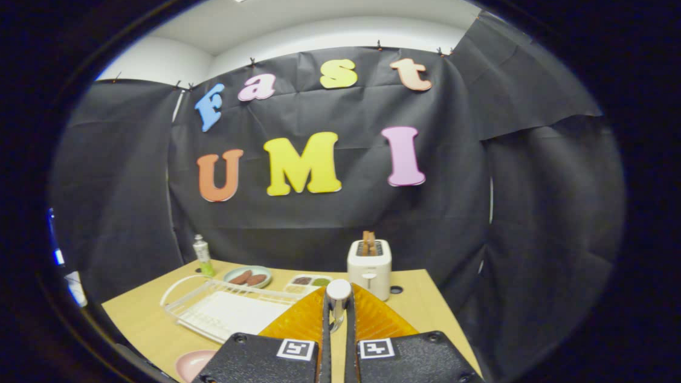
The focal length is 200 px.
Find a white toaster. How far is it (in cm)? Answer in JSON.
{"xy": [369, 266], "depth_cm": 50.5}
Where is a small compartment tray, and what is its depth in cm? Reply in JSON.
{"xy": [307, 282], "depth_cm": 65.8}
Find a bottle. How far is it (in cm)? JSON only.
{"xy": [203, 256], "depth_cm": 61.6}
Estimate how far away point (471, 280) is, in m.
0.809
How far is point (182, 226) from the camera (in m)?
0.873
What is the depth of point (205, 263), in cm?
62.3
